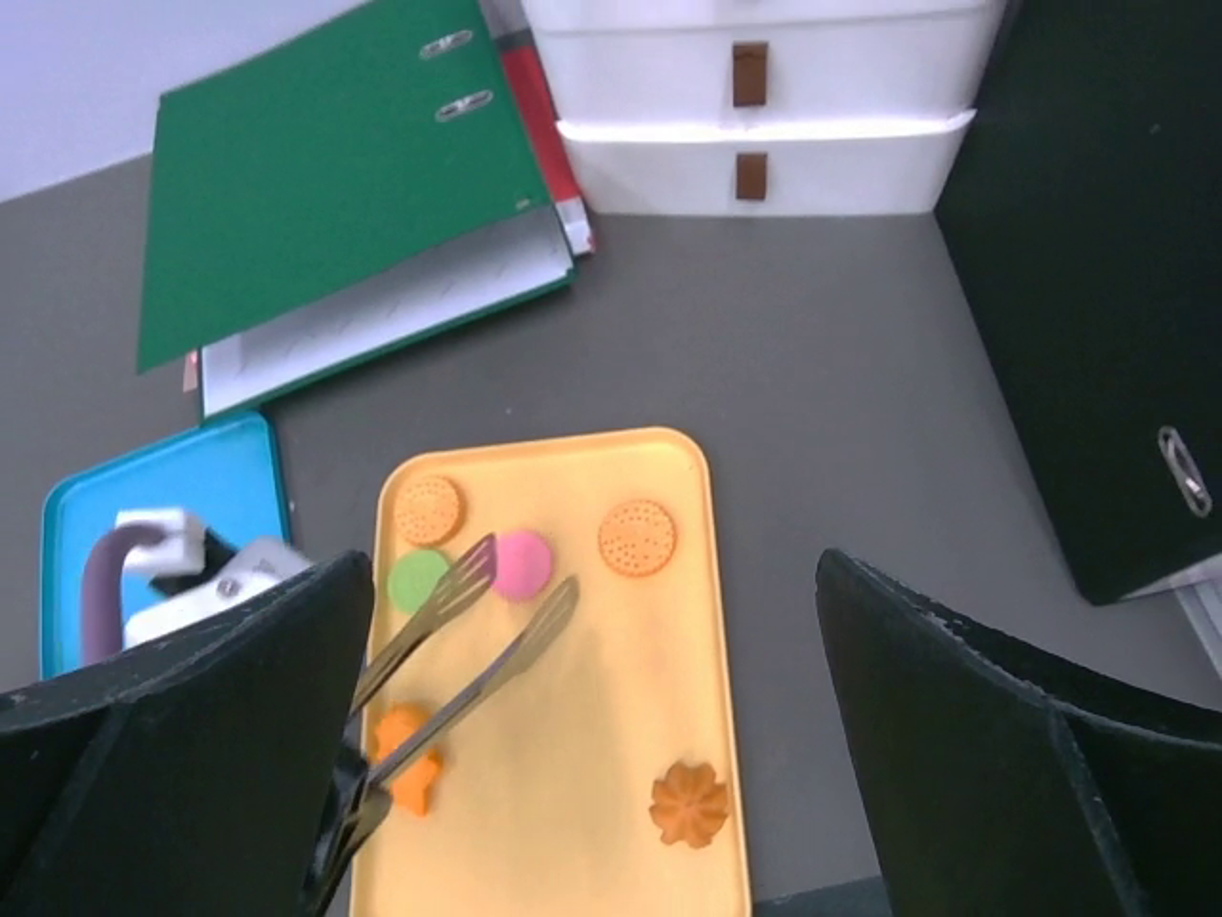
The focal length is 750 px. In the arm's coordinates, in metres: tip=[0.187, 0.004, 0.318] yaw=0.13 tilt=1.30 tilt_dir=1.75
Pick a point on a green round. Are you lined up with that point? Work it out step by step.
Green round: at (417, 572)
Going straight down, the gripper lands at: (700, 716)
Error right in the picture ≈ -0.178 m
Error up in the picture ≈ 0.092 m
Picture right, in the arm's axes = (cos(yaw), sin(yaw)) = (cos(0.13), sin(0.13)) = (0.992, 0.130)
Picture up, in the arm's axes = (-sin(yaw), cos(yaw)) = (-0.130, 0.992)
Move = error right · picture right + error up · picture up = -0.178 · (0.992, 0.130) + 0.092 · (-0.130, 0.992) = (-0.189, 0.068) m
Target = tip + move = (0.187, 0.004) + (-0.189, 0.068) = (-0.002, 0.072) m
Length of the move = √((-0.189)² + 0.068²) = 0.201 m
Lined up (within 0.02 m)? 0.201 ≥ 0.02, so no
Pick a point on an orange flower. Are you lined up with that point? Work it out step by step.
Orange flower: at (690, 810)
Going straight down, the gripper lands at: (700, 716)
Error right in the picture ≈ -0.007 m
Error up in the picture ≈ -0.049 m
Picture right, in the arm's axes = (cos(yaw), sin(yaw)) = (cos(0.13), sin(0.13)) = (0.992, 0.130)
Picture up, in the arm's axes = (-sin(yaw), cos(yaw)) = (-0.130, 0.992)
Move = error right · picture right + error up · picture up = -0.007 · (0.992, 0.130) + (-0.049) · (-0.130, 0.992) = (-0.001, -0.050) m
Target = tip + move = (0.187, 0.004) + (-0.001, -0.050) = (0.186, -0.046) m
Length of the move = √((-0.001)² + (-0.050)²) = 0.050 m
Lined up (within 0.02 m)? 0.050 ≥ 0.02, so no
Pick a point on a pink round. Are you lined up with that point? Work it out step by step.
Pink round: at (524, 554)
Going straight down, the gripper lands at: (700, 716)
Error right in the picture ≈ -0.107 m
Error up in the picture ≈ 0.100 m
Picture right, in the arm's axes = (cos(yaw), sin(yaw)) = (cos(0.13), sin(0.13)) = (0.992, 0.130)
Picture up, in the arm's axes = (-sin(yaw), cos(yaw)) = (-0.130, 0.992)
Move = error right · picture right + error up · picture up = -0.107 · (0.992, 0.130) + 0.100 · (-0.130, 0.992) = (-0.119, 0.085) m
Target = tip + move = (0.187, 0.004) + (-0.119, 0.085) = (0.068, 0.089) m
Length of the move = √((-0.119)² + 0.085²) = 0.146 m
Lined up (within 0.02 m)? 0.146 ≥ 0.02, so no
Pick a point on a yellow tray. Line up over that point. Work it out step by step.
Yellow tray: at (537, 830)
Going straight down, the gripper lands at: (700, 716)
Error right in the picture ≈ -0.094 m
Error up in the picture ≈ -0.059 m
Picture right, in the arm's axes = (cos(yaw), sin(yaw)) = (cos(0.13), sin(0.13)) = (0.992, 0.130)
Picture up, in the arm's axes = (-sin(yaw), cos(yaw)) = (-0.130, 0.992)
Move = error right · picture right + error up · picture up = -0.094 · (0.992, 0.130) + (-0.059) · (-0.130, 0.992) = (-0.086, -0.071) m
Target = tip + move = (0.187, 0.004) + (-0.086, -0.071) = (0.101, -0.067) m
Length of the move = √((-0.086)² + (-0.071)²) = 0.112 m
Lined up to begin with (within 0.02 m)? 0.112 ≥ 0.02, so no
